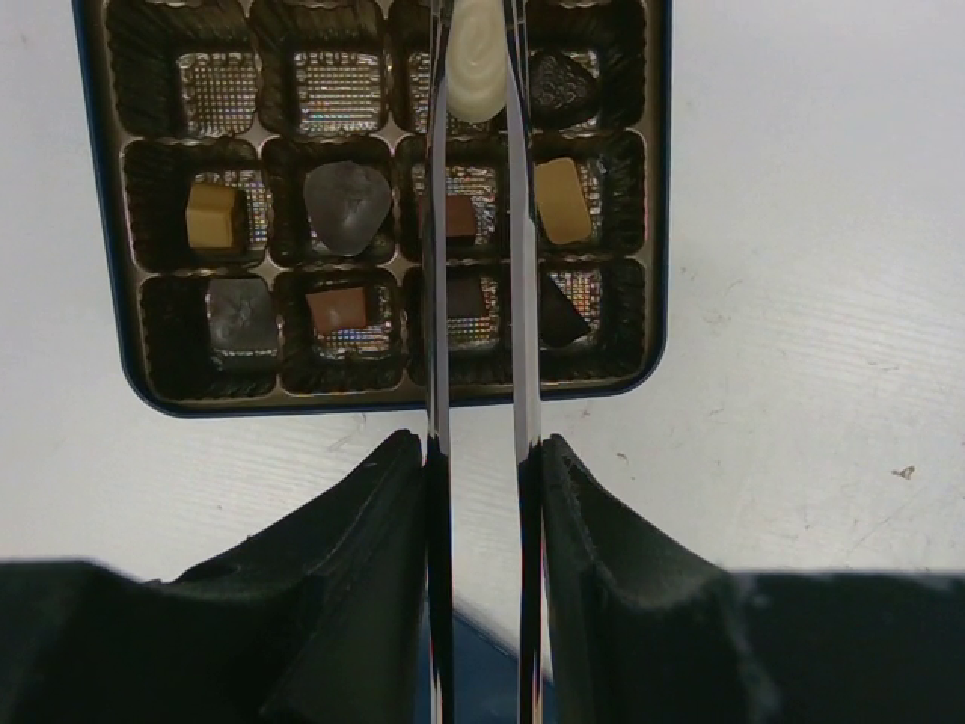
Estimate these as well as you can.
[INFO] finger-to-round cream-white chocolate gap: 8.4 cm
